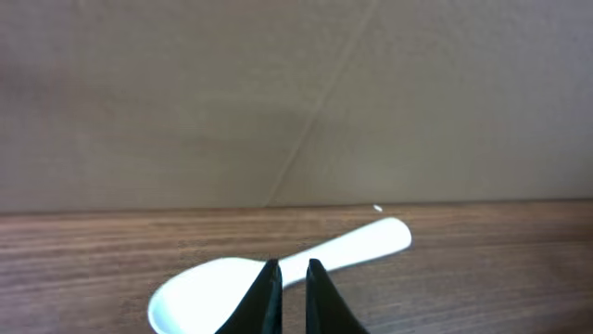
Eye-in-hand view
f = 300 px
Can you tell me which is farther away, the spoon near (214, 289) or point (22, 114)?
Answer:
spoon near (214, 289)
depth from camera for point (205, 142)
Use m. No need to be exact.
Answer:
0.13
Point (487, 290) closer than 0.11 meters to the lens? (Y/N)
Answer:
N.
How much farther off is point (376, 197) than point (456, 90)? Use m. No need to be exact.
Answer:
0.06
